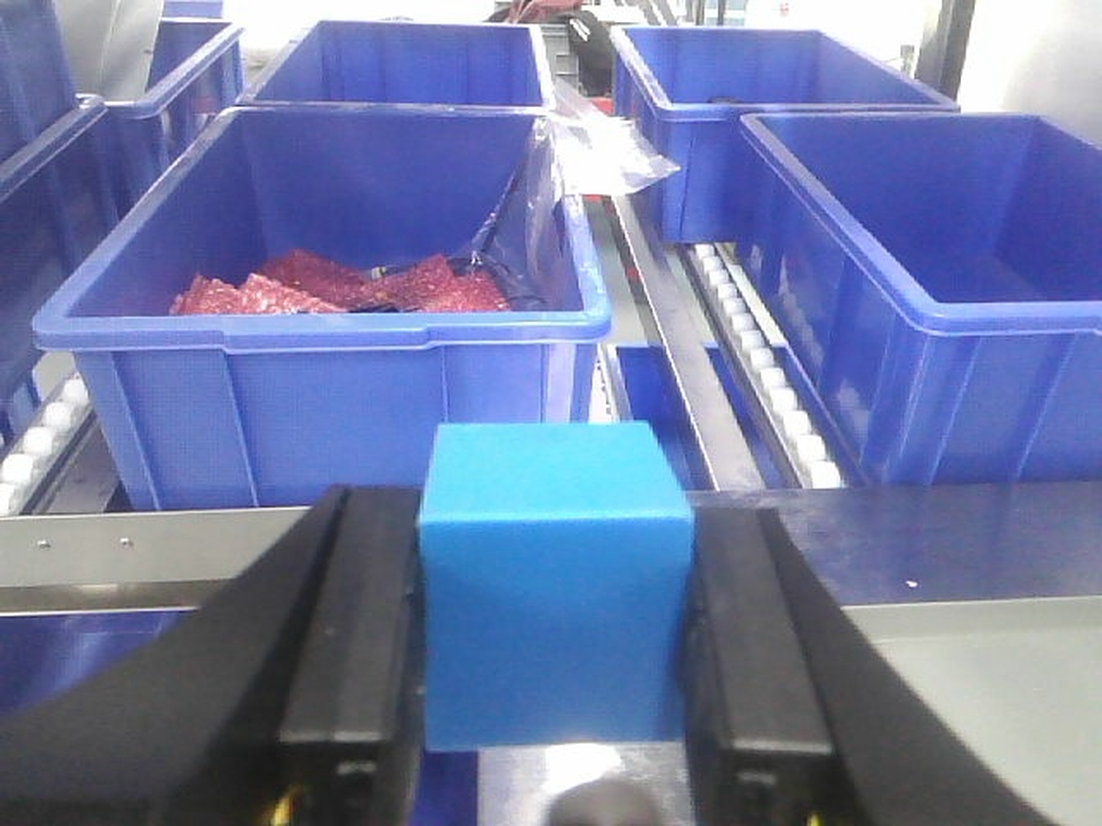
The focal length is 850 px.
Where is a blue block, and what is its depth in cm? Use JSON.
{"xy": [555, 577], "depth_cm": 10.6}
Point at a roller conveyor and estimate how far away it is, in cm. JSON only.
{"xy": [758, 345], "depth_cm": 84.8}
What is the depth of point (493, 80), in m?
1.303
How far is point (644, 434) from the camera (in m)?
0.130
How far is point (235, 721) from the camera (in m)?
0.070
